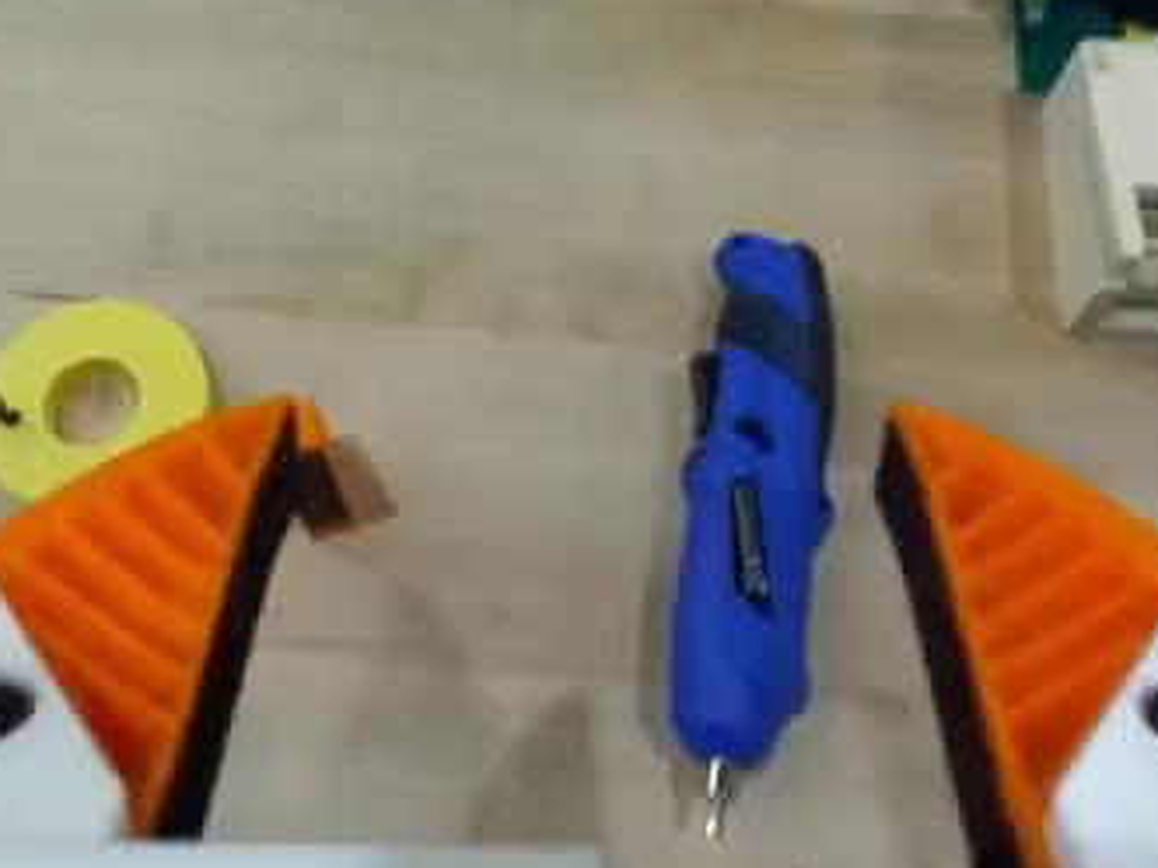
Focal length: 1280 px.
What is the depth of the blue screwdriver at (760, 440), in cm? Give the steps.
Real span ≈ 19.8 cm
Edges: (738, 770), (774, 242)
Span in pixels = √((774 − 738)² + (770 − 242)²) = 529 px
Distance from the camera = focal length × real span ÷ span in pixels = 1280 × 19.8 ÷ 529 = 47.9 cm
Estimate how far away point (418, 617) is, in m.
0.474
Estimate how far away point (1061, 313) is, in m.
0.526
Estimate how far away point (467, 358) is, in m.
0.519
